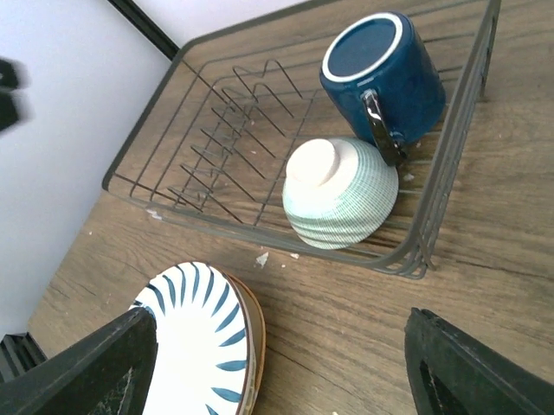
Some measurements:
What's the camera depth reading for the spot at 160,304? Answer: around 37.7 cm
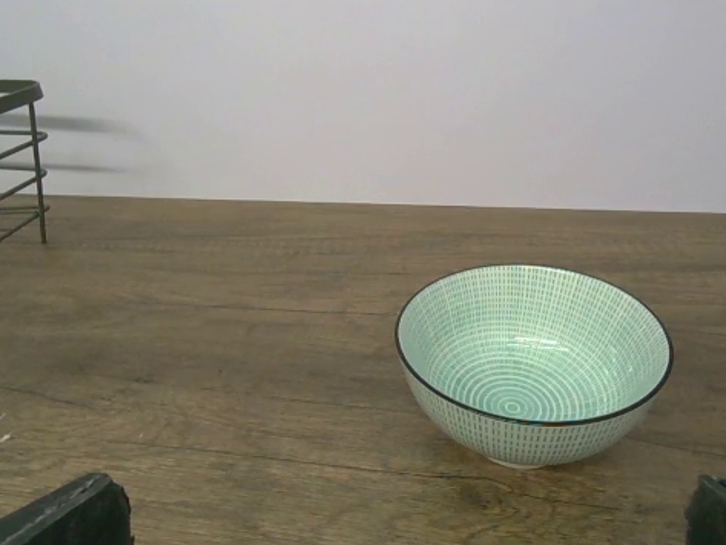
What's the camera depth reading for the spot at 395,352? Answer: around 33.5 cm
